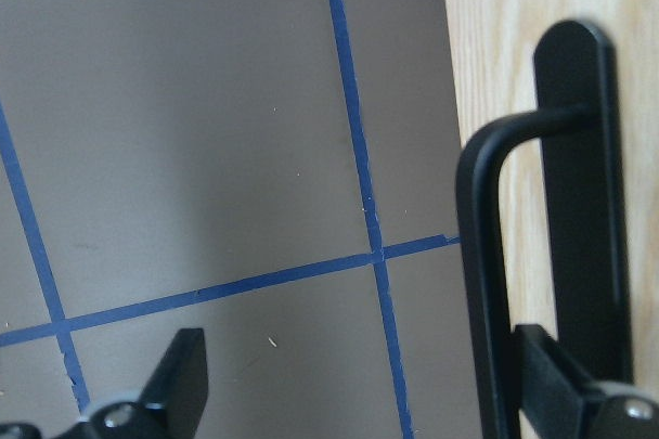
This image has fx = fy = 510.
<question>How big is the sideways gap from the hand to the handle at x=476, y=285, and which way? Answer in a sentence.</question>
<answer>The left/right displacement of the handle at x=476, y=285 relative to the tool tip is 3.0 cm right.</answer>
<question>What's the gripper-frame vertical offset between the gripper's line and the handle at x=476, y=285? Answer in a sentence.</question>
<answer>Looking through the wrist camera, the vertical separation between the gripper's forward line and the handle at x=476, y=285 is 2.5 cm up.</answer>
